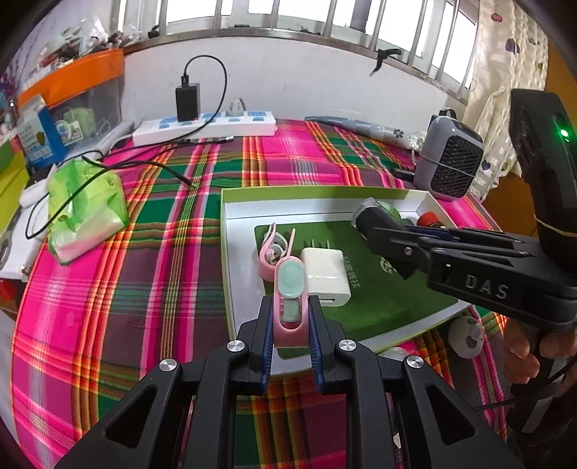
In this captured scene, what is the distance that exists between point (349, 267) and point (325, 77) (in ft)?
1.772

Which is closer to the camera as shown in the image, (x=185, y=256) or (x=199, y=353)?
(x=199, y=353)

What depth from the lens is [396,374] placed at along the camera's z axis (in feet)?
0.206

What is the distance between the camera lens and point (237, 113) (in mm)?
335

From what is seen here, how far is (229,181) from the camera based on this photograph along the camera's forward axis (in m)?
0.241

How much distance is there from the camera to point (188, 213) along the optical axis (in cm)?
20.0

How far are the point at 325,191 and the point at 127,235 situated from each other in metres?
0.197

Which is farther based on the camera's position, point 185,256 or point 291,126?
point 291,126

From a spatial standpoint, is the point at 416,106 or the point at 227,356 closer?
the point at 227,356

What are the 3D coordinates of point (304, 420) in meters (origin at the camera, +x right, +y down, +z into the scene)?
(0.011, 0.106, 0.104)

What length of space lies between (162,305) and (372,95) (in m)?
0.689

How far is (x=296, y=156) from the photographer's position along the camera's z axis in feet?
1.014

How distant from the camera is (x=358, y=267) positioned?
18.4 cm

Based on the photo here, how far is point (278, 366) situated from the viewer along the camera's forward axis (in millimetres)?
125

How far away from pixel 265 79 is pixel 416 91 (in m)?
0.472

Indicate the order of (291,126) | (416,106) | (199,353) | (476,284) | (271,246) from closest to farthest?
1. (476,284)
2. (199,353)
3. (271,246)
4. (291,126)
5. (416,106)

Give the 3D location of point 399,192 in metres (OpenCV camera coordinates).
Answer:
(0.125, -0.059, 0.221)

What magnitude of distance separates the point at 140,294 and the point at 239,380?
0.125 meters

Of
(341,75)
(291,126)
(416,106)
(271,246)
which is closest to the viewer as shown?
(271,246)

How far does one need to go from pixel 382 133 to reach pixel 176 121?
407 mm

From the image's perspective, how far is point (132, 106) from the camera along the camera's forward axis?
402 mm

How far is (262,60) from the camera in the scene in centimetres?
40.3

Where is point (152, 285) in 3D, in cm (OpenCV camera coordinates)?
(-10.6, 3.1, 14.9)
